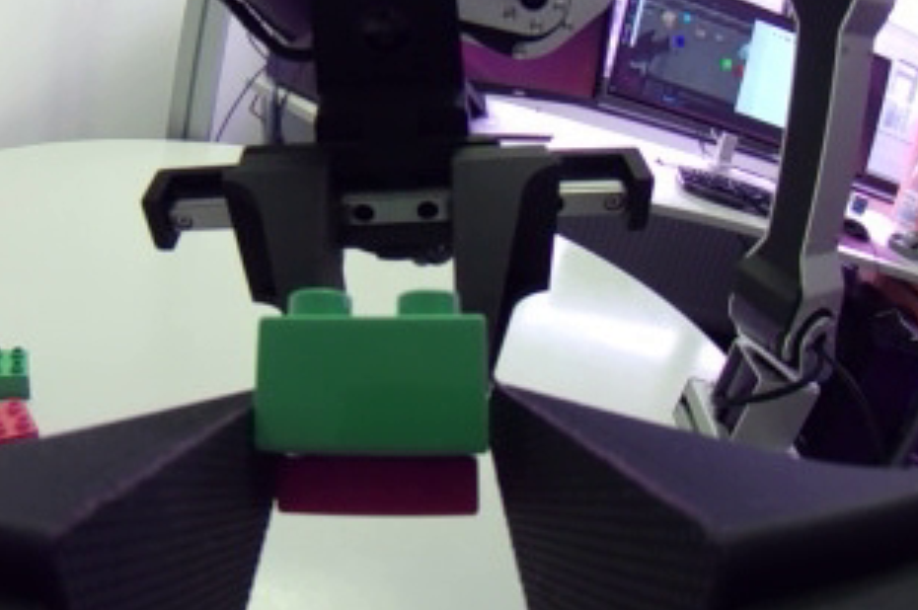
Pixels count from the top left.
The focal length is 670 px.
**Question:** Looking at the green brick at (374, 380), how wide is it?
**Answer:** 1.9 cm

**Question:** Whats the length of the green brick at (374, 380)
**Answer:** 3.1 cm

**Question:** How far into the scene is the green brick at (374, 380), counting from the camera?
**Answer:** 8.9 cm

